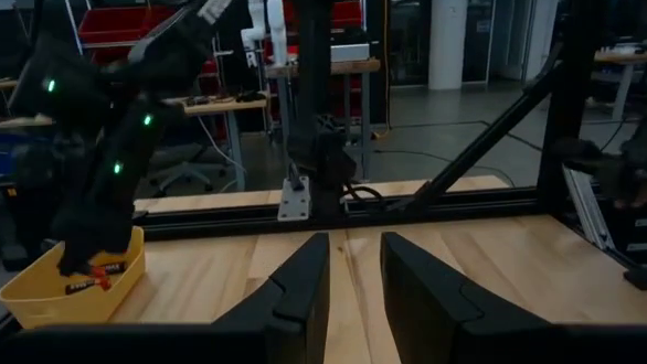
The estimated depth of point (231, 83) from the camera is 335 centimetres.
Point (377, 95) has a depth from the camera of 393 centimetres.
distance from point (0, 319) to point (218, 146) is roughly 294 centimetres
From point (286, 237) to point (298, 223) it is 3 centimetres.
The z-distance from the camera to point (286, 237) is 56 centimetres.
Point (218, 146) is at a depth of 322 centimetres.
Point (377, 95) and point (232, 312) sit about 403 centimetres from each other.
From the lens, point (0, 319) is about 39 centimetres away.
